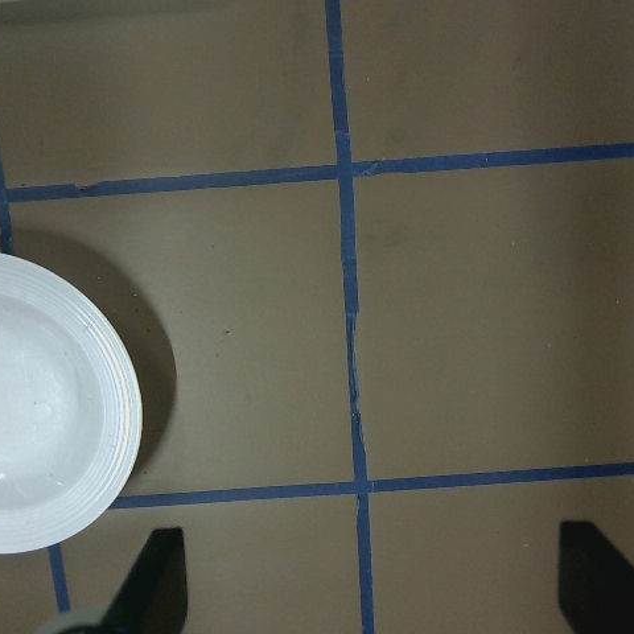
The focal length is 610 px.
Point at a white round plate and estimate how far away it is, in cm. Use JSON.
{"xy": [19, 396], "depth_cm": 45.6}
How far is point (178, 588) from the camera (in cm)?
14.0
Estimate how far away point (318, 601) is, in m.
0.494
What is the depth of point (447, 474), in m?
0.475
